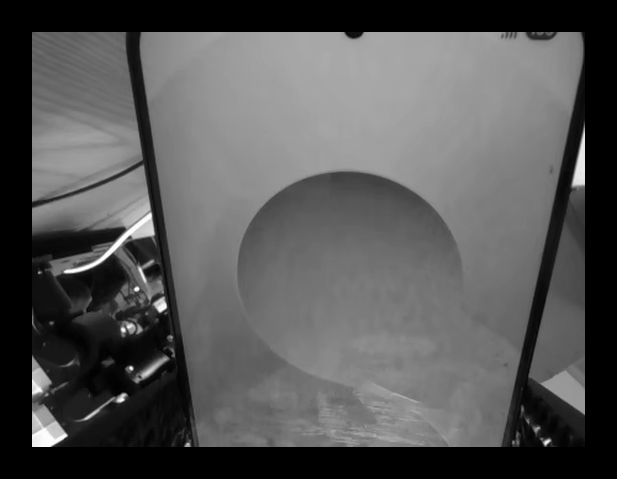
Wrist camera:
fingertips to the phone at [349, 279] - 3.5 centimetres.
